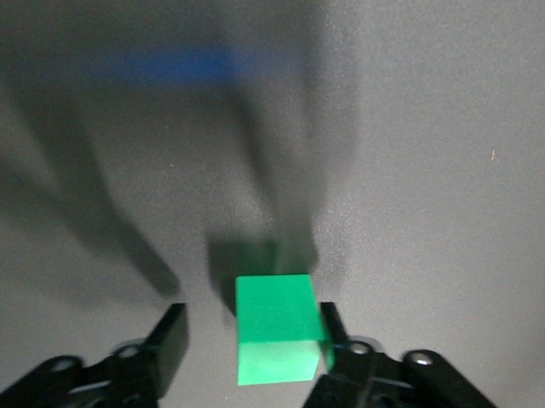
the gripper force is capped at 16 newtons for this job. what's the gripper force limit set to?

16 newtons

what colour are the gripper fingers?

the gripper fingers are black.

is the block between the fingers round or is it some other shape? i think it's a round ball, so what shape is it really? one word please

cube

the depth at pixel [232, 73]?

99 millimeters

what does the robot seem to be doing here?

picking up or placing a block

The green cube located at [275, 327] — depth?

135 millimeters

